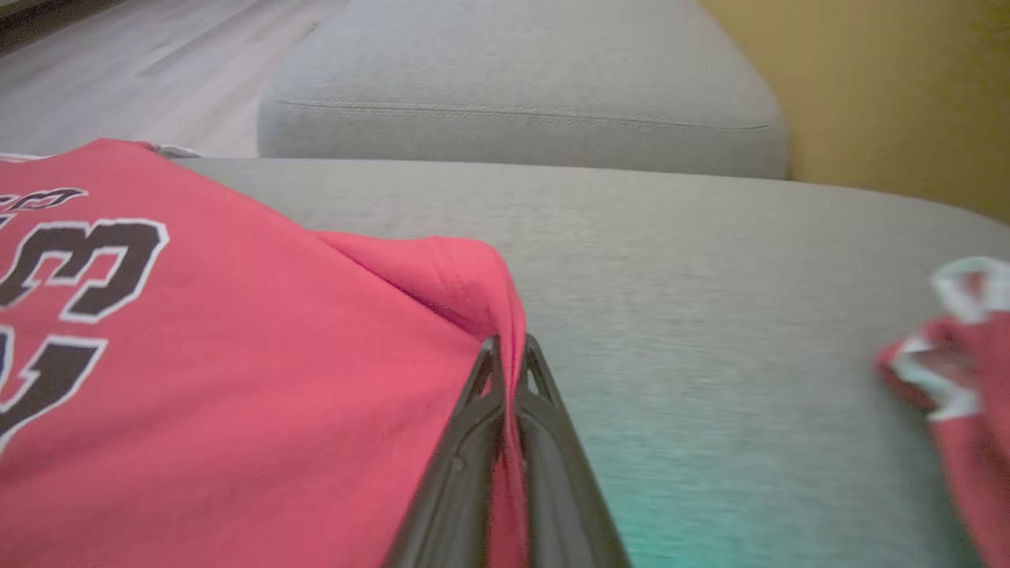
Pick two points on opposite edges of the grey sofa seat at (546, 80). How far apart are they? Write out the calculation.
True size ≈ 48.1 cm
Opposite edges: (278, 69), (769, 90)
Size in the image = √((769 - 278)² + (90 - 69)²) = 491 px
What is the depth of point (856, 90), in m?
0.341
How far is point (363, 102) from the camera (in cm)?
35.4
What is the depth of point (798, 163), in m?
0.384
